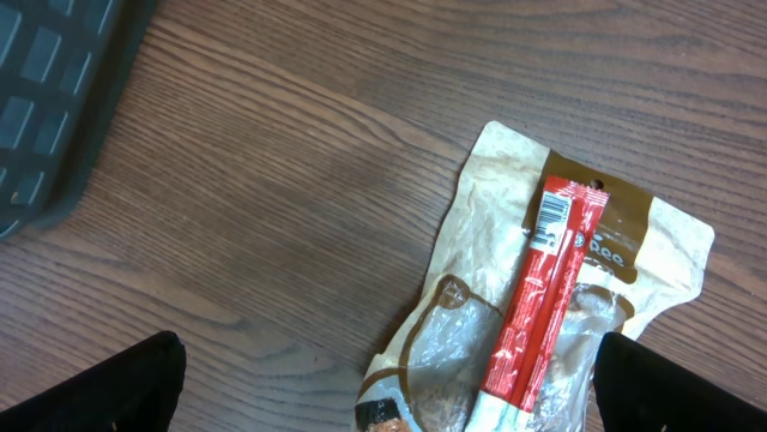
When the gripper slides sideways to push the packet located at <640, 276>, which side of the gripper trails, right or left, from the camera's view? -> left
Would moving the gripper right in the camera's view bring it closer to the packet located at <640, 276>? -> yes
